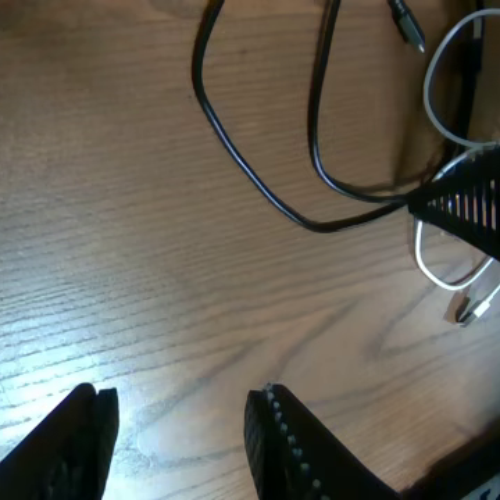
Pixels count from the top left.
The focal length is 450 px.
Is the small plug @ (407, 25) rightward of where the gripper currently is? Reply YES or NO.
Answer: YES
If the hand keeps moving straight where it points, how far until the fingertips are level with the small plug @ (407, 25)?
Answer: About 0.23 m
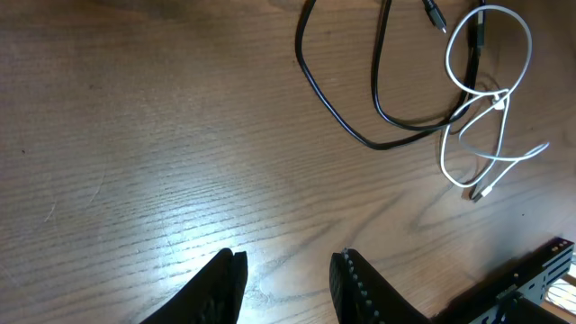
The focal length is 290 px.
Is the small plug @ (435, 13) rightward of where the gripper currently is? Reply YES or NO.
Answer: YES
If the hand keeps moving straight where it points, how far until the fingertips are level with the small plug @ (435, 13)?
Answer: About 0.23 m
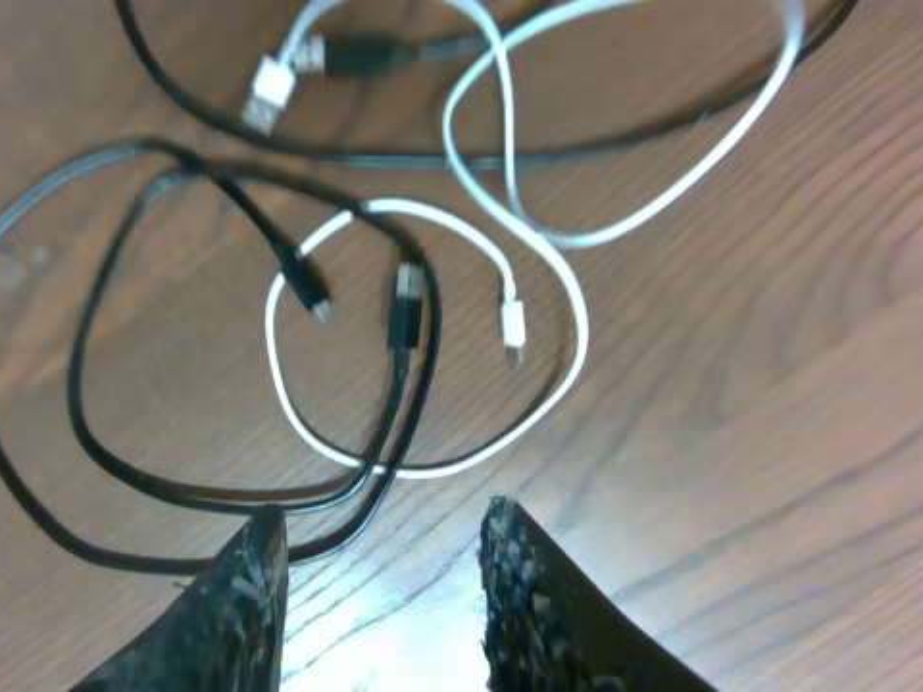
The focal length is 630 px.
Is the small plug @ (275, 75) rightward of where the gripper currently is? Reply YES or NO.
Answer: NO
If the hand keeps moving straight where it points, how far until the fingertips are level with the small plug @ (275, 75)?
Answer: About 0.20 m
